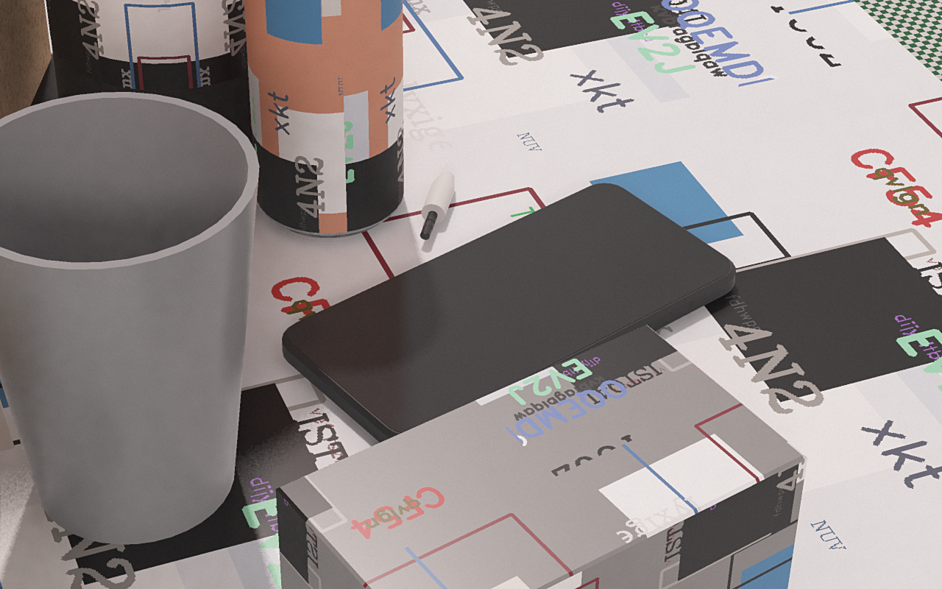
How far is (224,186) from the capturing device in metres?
0.592

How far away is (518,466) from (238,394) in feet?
0.364

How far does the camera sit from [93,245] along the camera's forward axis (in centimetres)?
61.7

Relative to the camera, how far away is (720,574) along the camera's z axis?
537 mm

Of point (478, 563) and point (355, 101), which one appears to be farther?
point (355, 101)

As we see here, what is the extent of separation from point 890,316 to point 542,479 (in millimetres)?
218

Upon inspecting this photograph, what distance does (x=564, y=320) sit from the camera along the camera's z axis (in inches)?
26.79

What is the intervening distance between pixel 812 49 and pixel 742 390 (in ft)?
0.718

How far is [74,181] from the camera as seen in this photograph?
23.82 inches

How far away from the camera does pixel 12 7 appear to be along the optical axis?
30.03 inches

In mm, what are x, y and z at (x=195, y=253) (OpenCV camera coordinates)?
(-72, -11, 541)

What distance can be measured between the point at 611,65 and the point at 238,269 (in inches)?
11.72

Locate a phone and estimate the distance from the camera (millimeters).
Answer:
[505,308], 685 millimeters

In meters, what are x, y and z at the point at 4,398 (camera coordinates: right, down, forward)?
(-0.148, 0.033, 0.658)

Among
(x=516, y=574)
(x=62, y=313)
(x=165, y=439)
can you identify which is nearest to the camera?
(x=516, y=574)

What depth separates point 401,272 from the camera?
714 millimetres

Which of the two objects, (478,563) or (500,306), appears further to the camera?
(500,306)

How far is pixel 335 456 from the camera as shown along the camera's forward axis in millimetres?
639
